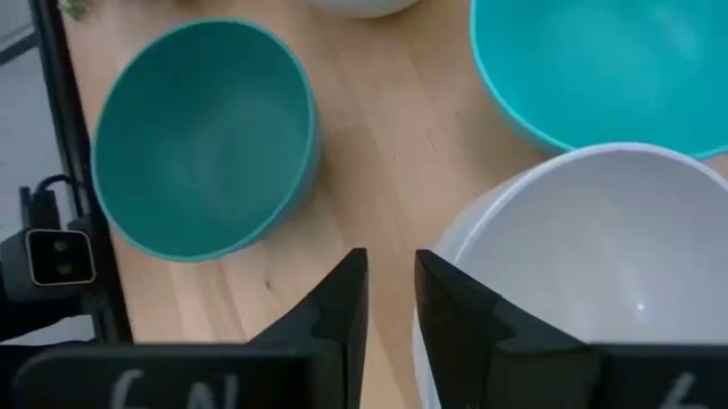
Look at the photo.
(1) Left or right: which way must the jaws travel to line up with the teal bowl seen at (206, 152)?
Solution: Looks like left.
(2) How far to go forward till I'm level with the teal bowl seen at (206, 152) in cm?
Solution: 16.6 centimeters forward.
